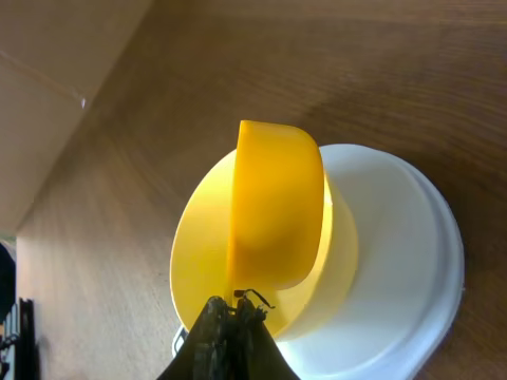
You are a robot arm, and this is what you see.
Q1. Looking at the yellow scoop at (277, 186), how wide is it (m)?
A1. ~0.030 metres

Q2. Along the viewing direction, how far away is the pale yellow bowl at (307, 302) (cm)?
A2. ~14.4 centimetres

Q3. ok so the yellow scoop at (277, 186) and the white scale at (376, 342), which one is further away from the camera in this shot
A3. The white scale

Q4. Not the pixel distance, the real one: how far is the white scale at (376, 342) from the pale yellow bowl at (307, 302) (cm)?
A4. ~4.8 centimetres

